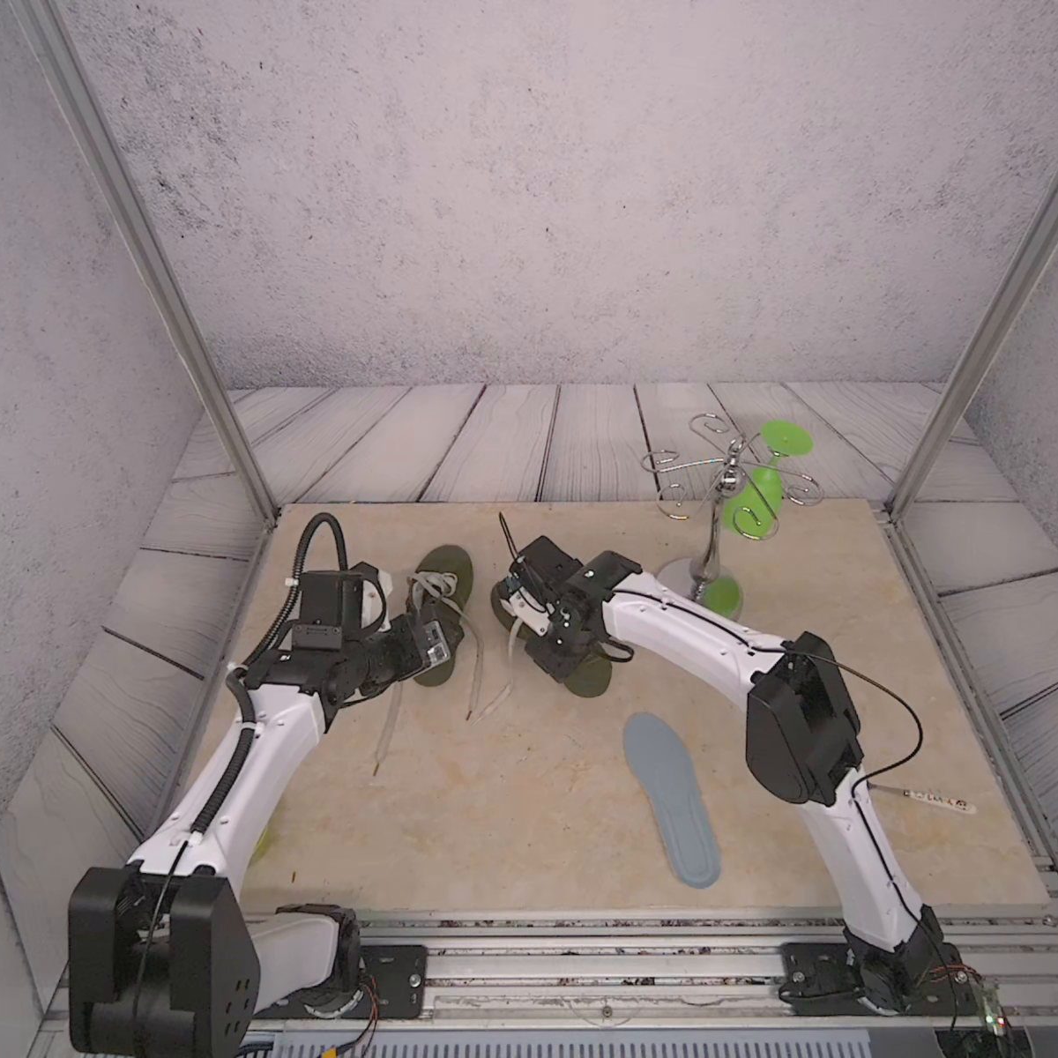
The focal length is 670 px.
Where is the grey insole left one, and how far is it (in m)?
(664, 766), 0.922 m
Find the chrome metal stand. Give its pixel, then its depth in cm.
(720, 466), 88.3 cm
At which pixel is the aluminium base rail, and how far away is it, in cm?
(575, 972), 76.1 cm
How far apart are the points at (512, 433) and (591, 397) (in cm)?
15.0
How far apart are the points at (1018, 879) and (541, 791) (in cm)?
60.0
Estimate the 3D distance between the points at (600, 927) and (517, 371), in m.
0.798
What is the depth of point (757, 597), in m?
1.109
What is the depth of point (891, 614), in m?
1.085
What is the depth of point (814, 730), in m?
0.581
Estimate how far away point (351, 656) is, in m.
0.681
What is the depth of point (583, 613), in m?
0.691
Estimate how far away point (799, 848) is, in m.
0.847
